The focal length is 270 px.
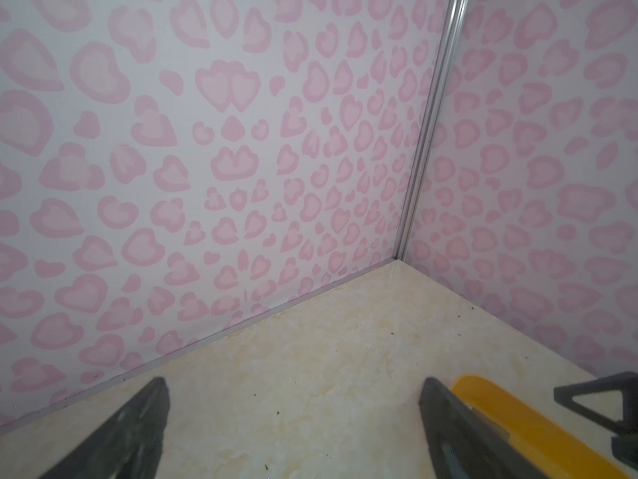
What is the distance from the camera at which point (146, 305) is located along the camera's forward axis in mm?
512

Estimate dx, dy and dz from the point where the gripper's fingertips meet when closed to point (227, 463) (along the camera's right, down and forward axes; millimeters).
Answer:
(-137, 283, 320)

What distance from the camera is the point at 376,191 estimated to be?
83.2 cm

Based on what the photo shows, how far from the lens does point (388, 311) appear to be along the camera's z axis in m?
0.75

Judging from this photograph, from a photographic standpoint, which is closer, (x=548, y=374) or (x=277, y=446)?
(x=277, y=446)

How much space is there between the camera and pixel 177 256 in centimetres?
51.8

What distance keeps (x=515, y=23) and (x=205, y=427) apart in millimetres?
1021

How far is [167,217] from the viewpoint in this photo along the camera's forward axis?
0.48 m

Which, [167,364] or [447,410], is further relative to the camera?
[167,364]

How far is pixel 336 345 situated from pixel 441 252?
1.625 feet

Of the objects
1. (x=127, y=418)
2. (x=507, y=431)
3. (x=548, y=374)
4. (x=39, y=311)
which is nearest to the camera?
(x=127, y=418)

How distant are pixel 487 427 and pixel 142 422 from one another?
0.09m

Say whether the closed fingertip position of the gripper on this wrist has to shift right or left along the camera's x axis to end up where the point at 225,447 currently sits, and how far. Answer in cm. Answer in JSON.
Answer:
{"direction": "left", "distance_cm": 14.6}

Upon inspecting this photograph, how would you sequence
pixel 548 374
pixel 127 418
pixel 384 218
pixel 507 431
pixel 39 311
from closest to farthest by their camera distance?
pixel 127 418, pixel 39 311, pixel 507 431, pixel 548 374, pixel 384 218

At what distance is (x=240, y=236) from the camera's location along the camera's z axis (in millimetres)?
594

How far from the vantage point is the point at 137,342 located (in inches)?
20.75

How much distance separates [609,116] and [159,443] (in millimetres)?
850

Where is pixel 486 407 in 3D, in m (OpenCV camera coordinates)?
(0.308, 0.293, 0.535)

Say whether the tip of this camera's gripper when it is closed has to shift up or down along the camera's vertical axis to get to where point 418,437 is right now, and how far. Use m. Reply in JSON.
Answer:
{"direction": "down", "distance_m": 0.271}

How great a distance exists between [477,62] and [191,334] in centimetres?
95.1

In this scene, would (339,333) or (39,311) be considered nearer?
(39,311)

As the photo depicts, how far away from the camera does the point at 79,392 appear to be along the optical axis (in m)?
0.48

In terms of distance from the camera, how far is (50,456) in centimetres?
38.6

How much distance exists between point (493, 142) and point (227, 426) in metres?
0.86

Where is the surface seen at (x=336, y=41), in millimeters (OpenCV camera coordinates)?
(34, -391, 572)

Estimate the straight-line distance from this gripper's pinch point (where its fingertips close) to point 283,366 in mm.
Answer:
526

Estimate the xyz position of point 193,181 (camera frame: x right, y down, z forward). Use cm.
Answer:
(-24.2, -10.3, 48.7)
